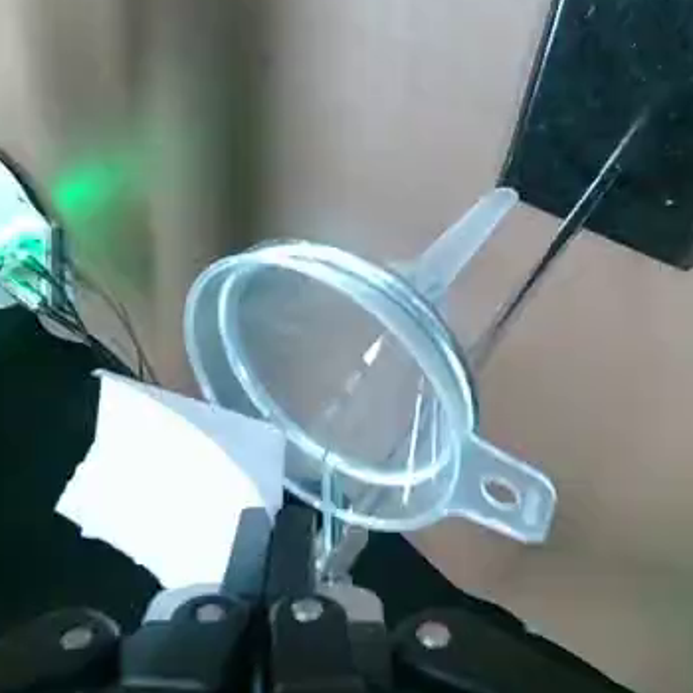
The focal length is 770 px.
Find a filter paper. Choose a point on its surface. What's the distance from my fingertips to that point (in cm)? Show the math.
Where the fingertips would meet: pixel (281, 543), depth: about 15.6 cm
Filter paper: pixel (165, 472), depth: about 17.8 cm
Ahead = object depth - fingertip depth = 17.8 - 15.6 = 2.2 cm
Right of the fingertips: about -2.8 cm
Down from the fingertips: about -0.9 cm
Total distance = sqrt(ahead^2 + right^2 + down^2) = sqrt(2.2^2 + (-2.8)^2 + (-0.9)^2) = 3.7 cm
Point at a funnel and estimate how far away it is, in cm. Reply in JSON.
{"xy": [321, 371], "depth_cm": 23.5}
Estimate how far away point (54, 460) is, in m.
0.908
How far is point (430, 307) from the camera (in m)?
0.190
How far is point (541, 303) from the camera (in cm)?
56.8
